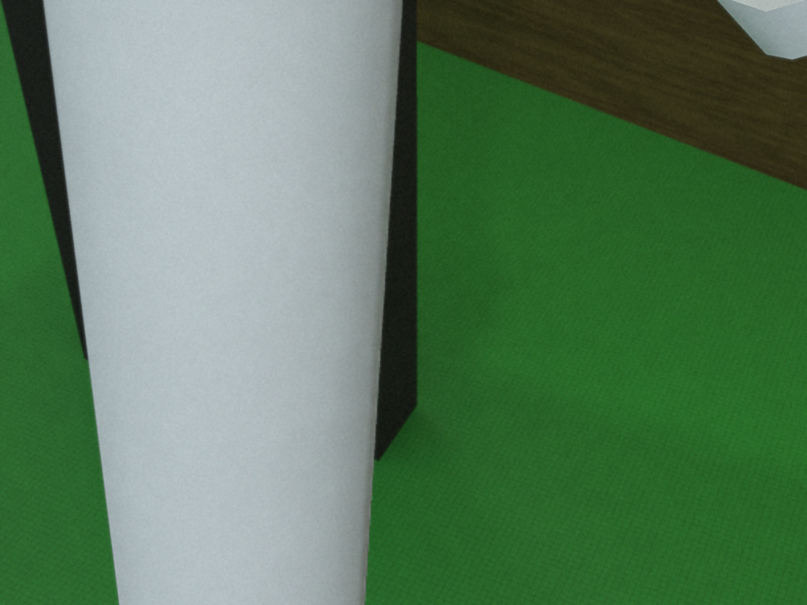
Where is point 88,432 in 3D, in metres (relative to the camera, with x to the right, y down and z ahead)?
(-0.574, 0.236, 2.150)

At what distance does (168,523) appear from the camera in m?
0.247

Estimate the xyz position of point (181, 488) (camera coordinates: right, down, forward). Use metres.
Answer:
(-0.045, 0.038, 0.239)

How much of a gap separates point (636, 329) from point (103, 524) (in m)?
1.092

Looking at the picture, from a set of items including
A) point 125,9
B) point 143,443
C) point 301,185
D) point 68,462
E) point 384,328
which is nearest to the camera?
point 125,9

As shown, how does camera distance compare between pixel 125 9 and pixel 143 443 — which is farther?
pixel 143 443

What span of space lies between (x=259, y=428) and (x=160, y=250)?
0.043 m

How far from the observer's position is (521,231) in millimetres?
2640

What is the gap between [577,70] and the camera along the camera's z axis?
305.0cm

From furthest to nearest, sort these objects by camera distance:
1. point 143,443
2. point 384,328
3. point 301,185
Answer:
point 384,328, point 143,443, point 301,185

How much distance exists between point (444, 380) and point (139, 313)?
2.045 metres

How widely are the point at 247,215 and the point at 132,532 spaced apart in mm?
92

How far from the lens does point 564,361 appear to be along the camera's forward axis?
7.518ft

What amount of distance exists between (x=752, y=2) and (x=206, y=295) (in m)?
0.200

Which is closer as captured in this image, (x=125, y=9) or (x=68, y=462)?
(x=125, y=9)

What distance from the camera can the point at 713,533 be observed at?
76.82 inches

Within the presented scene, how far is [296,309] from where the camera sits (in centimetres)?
21.7

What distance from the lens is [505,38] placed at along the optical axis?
10.378ft

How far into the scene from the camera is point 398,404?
6.875ft

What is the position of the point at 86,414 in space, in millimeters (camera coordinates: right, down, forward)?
(-588, 208, 2186)

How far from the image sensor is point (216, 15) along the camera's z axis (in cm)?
17.9

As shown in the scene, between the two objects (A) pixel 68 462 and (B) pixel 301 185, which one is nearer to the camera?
(B) pixel 301 185
